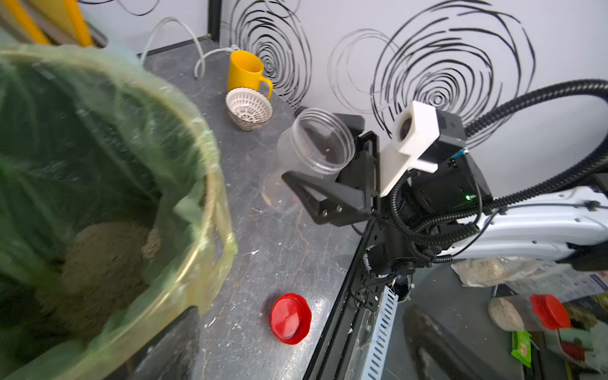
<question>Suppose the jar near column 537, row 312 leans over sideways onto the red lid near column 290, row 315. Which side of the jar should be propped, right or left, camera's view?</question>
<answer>left</answer>
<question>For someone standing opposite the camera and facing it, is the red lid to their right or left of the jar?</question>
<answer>right</answer>
